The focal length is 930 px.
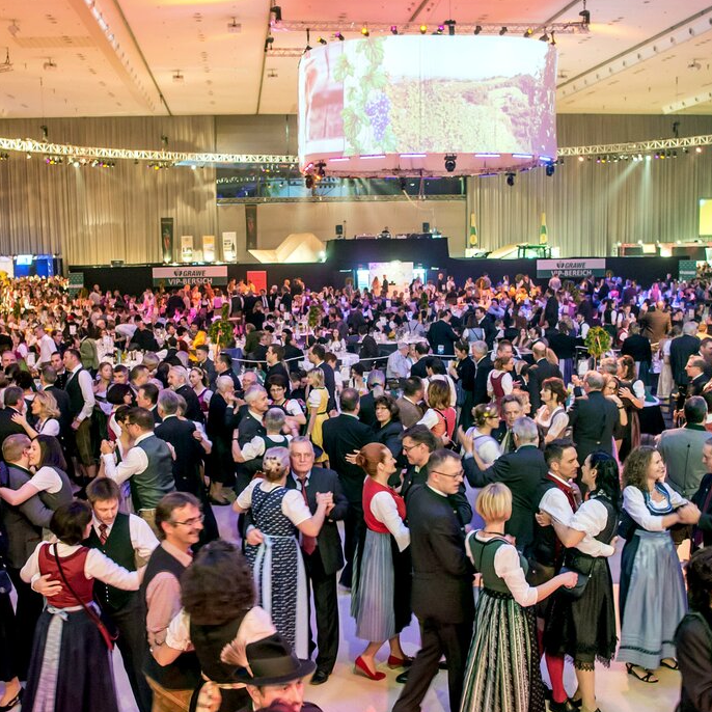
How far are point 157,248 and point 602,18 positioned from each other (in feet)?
57.7

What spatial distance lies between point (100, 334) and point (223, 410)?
4.24 meters

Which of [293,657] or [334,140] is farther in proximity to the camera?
[334,140]

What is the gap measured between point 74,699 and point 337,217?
28.1 metres

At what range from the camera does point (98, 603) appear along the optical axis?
359 centimetres

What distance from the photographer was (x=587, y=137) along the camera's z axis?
31.3 meters

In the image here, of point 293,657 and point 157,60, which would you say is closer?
point 293,657

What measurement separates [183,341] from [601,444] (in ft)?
16.3

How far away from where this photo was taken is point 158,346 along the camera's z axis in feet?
36.2

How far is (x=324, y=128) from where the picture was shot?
1410cm

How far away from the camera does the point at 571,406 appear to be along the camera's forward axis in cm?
686

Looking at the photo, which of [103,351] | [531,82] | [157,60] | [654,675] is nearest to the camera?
[654,675]

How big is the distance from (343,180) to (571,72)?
9673 mm

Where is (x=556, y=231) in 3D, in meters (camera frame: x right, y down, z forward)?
(6.86, -4.23, 32.00)

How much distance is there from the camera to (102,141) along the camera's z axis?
2986 centimetres

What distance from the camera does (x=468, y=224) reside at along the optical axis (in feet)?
103

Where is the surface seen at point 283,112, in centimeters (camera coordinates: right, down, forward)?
(-233, -785, 3008)

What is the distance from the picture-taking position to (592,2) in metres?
16.3

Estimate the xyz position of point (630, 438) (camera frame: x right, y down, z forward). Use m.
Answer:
(2.11, 0.64, 7.17)

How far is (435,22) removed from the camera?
58.1 ft

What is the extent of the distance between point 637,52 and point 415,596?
19.3 metres

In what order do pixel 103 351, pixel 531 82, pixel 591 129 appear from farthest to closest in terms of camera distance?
pixel 591 129, pixel 531 82, pixel 103 351

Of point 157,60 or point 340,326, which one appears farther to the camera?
point 157,60
